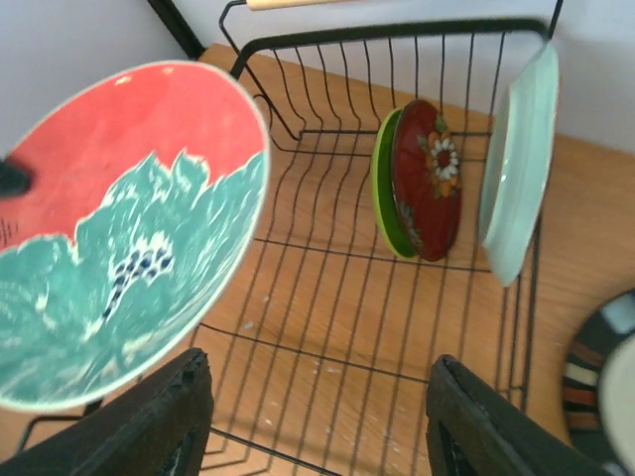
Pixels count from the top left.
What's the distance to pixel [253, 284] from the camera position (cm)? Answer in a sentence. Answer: Pixel [253, 284] is at a depth of 48.7 cm.
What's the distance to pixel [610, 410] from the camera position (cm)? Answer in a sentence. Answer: Pixel [610, 410] is at a depth of 31.7 cm.
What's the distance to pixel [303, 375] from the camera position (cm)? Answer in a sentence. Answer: Pixel [303, 375] is at a depth of 41.9 cm.
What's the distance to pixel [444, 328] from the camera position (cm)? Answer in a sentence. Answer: Pixel [444, 328] is at a depth of 39.4 cm.
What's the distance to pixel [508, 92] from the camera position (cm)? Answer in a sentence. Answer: Pixel [508, 92] is at a depth of 29.1 cm.
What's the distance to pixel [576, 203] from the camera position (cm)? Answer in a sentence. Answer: Pixel [576, 203] is at a depth of 40.5 cm.
